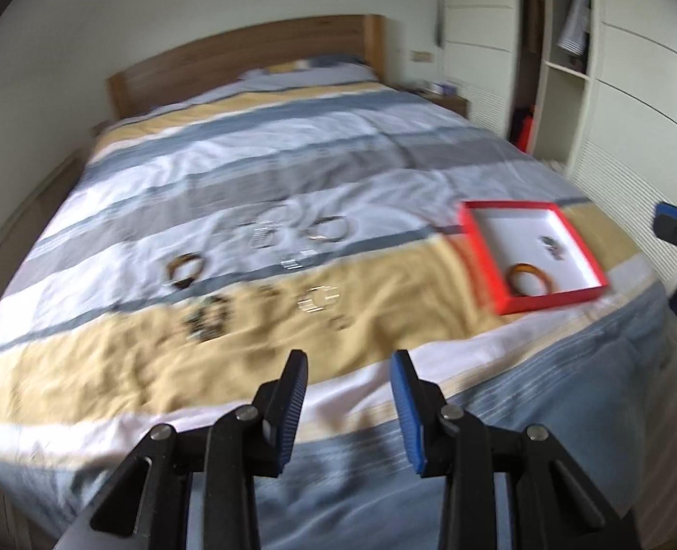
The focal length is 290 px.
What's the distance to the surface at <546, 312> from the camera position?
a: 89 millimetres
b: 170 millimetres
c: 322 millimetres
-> c
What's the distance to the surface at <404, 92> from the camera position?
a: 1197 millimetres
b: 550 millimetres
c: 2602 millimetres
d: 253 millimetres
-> a
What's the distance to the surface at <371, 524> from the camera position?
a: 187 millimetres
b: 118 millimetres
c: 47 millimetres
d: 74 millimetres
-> a
